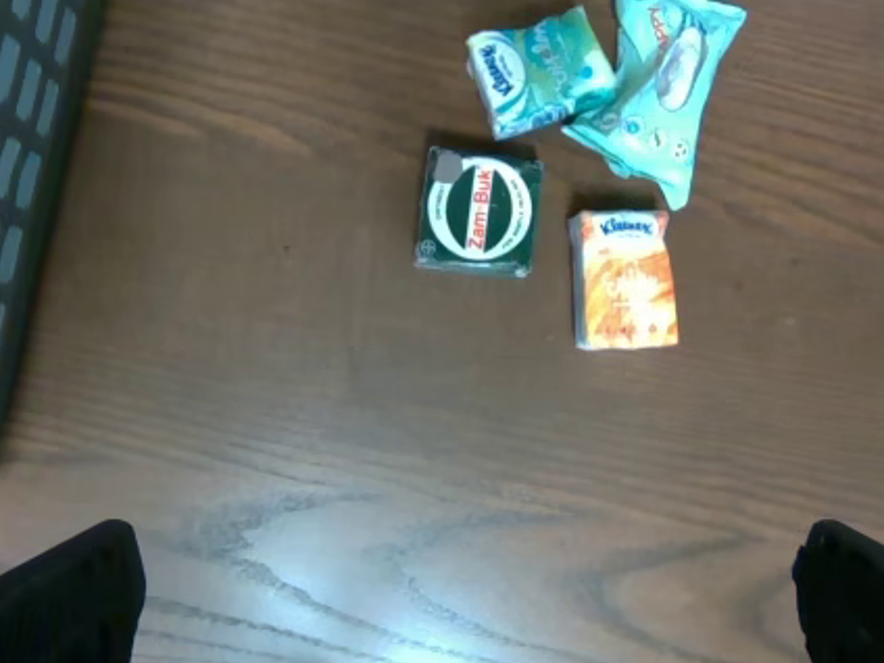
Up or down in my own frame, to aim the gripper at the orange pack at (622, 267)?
Go down.
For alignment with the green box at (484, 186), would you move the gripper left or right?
The green box at (484, 186)? right.
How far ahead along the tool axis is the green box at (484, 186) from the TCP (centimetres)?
28.6 cm or so.
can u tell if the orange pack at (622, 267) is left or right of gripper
Right!
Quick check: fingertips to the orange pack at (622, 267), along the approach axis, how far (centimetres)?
Something like 26.2 cm.
